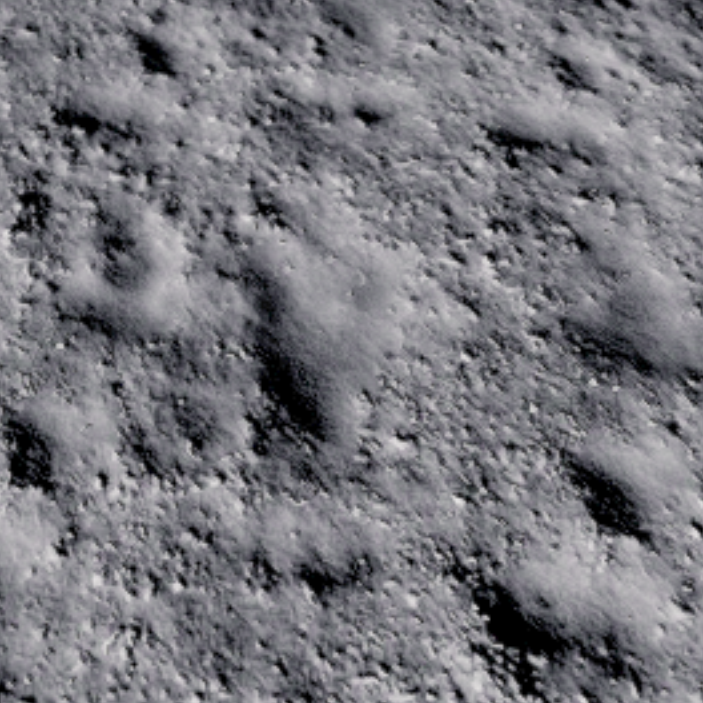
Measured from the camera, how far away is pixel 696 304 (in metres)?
6.77

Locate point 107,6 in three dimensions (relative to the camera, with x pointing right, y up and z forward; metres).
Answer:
(-2.60, 3.69, 8.58)

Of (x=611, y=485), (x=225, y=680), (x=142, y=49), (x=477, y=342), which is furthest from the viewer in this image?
(x=142, y=49)

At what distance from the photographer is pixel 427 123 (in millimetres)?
7701

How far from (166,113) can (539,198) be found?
11.7ft

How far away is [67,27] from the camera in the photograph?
8451mm

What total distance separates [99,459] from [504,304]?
10.8 ft

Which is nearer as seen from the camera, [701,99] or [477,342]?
[477,342]

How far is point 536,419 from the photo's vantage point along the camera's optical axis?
6396 millimetres

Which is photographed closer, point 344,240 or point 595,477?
point 595,477

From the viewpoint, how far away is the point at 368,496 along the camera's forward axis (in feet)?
20.3

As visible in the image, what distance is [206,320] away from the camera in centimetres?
685

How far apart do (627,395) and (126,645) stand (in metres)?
3.85

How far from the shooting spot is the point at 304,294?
22.7 ft

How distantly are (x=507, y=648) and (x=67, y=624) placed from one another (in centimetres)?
282

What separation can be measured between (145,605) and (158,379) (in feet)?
5.27

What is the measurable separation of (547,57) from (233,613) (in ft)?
18.7

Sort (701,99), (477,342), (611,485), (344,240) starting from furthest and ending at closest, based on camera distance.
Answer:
1. (701,99)
2. (344,240)
3. (477,342)
4. (611,485)

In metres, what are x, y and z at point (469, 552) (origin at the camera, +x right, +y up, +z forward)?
(0.79, -1.29, 6.00)

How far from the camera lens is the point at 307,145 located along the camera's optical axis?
7633mm

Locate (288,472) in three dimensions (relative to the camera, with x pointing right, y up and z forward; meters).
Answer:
(-0.44, -0.81, 6.28)

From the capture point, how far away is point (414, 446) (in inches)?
250

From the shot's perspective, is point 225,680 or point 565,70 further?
point 565,70
